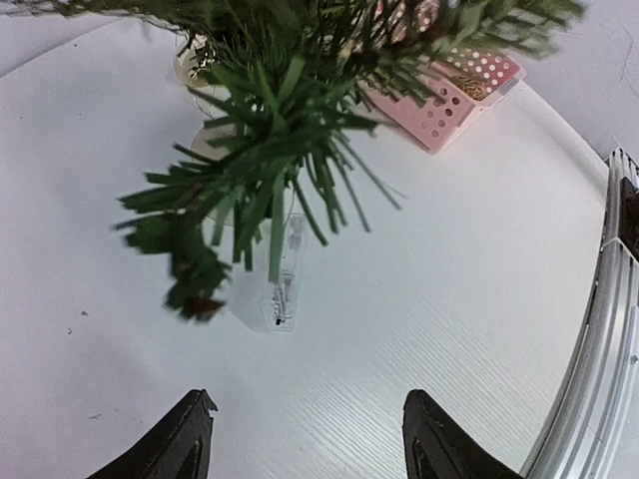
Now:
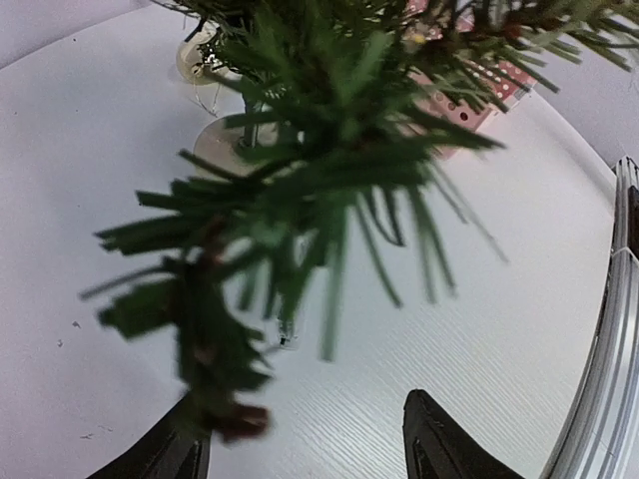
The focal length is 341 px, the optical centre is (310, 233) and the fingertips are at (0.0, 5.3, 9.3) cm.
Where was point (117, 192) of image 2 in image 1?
[120, 189]
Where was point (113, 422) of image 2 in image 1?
[119, 403]
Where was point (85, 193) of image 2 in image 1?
[90, 190]
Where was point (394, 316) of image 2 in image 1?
[382, 304]
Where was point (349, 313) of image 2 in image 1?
[339, 300]
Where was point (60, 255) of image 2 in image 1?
[68, 249]
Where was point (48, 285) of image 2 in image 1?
[57, 278]
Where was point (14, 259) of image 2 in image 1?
[24, 254]
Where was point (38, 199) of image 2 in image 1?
[45, 197]
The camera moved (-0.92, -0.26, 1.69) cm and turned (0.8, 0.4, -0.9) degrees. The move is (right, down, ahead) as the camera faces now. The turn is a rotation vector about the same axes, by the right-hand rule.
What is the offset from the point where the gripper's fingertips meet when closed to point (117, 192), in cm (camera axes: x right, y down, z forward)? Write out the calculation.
Same point in image 1: (120, 189)
Lens distortion: too large to triangulate
Depth ≈ 23.3 cm
Right of the camera ≈ -14.9 cm
Down from the camera ≈ -3.2 cm
Offset = (right, down, depth) - fingertips = (-14.9, -3.2, 23.3) - (0.0, 5.3, 9.3) = (-14.9, -8.5, 14.0) cm
Is that point where the fingertips would close? no
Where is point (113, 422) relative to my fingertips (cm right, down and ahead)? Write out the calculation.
Same point in image 1: (119, 403)
Lens distortion: too large to triangulate
Depth ≈ 15.9 cm
Right of the camera ≈ -11.9 cm
Down from the camera ≈ 11.4 cm
Offset = (right, down, depth) - fingertips = (-11.9, 11.4, 15.9) - (0.0, 5.3, 9.3) = (-11.9, 6.1, 6.6) cm
Is that point where the fingertips would close? no
